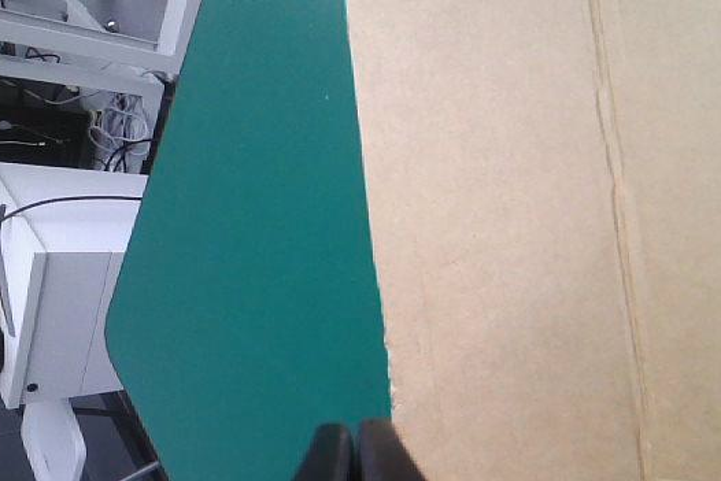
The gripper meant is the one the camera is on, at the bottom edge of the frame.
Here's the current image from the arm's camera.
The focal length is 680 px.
I want to know the distance between the gripper fingertips and the teal-green cover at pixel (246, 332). 13.5 inches
